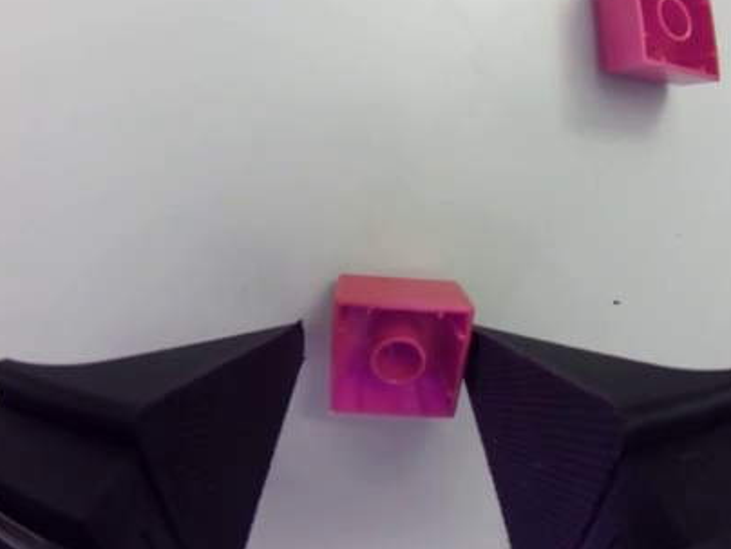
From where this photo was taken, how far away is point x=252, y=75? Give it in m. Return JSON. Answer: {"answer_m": 0.097}
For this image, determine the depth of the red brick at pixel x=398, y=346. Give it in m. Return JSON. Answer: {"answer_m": 0.099}
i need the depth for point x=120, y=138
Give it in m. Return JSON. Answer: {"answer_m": 0.102}
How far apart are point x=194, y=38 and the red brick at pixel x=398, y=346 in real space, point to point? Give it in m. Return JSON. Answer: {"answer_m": 0.100}
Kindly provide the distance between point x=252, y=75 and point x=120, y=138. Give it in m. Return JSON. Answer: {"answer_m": 0.046}
